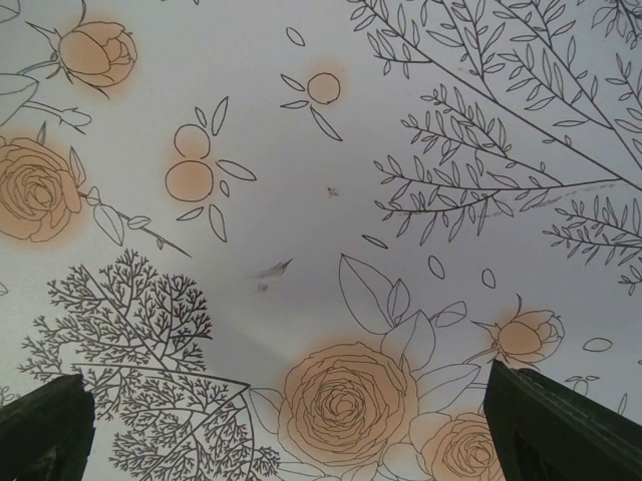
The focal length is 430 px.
the cloth @ (284, 150) camera distance: 11.3 centimeters.
camera-to-surface at (3, 297) distance: 11.0 centimeters.
the surface at (307, 47) depth from viewpoint: 11.0 centimeters.
